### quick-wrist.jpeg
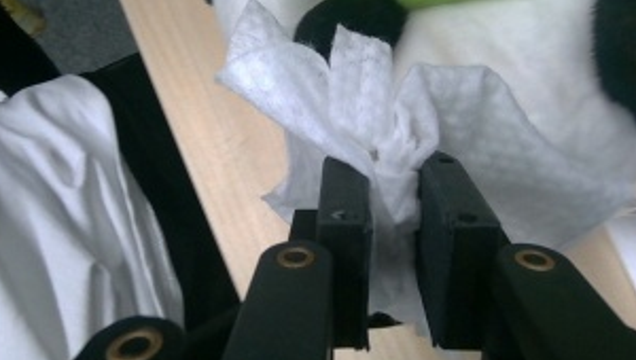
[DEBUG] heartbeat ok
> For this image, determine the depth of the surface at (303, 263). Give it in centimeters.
7.0 centimeters
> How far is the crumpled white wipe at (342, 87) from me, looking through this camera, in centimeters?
10.2 centimeters
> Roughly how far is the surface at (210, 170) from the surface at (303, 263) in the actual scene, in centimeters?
19.2 centimeters
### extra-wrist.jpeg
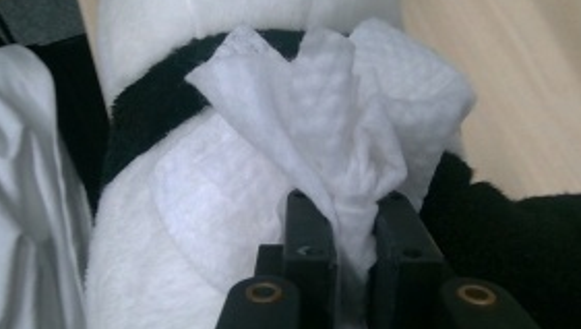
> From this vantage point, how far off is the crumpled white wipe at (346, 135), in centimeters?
9.5 centimeters
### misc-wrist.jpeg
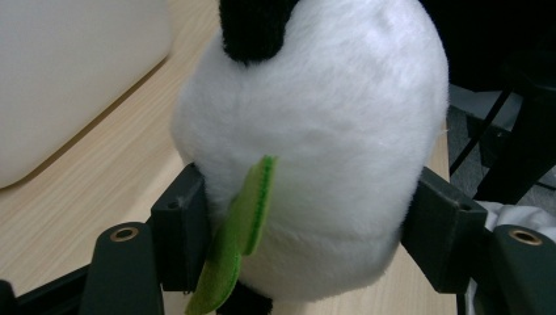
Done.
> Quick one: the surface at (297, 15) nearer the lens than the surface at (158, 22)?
yep
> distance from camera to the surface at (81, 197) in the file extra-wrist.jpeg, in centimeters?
32.1 centimeters
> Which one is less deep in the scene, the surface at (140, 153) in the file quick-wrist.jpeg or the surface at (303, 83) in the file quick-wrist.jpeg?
the surface at (303, 83) in the file quick-wrist.jpeg
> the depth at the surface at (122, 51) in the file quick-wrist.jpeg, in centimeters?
109.6 centimeters
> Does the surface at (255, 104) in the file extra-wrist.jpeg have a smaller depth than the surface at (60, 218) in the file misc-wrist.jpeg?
yep
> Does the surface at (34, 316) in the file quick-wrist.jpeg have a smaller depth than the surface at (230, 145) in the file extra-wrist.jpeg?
nope
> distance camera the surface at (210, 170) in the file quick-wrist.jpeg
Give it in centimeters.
25.2 centimeters
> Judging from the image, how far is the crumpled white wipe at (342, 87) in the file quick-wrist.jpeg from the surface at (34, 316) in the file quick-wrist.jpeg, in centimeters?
24.3 centimeters
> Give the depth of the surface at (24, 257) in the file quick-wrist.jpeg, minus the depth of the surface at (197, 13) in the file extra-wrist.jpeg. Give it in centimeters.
11.8 centimeters
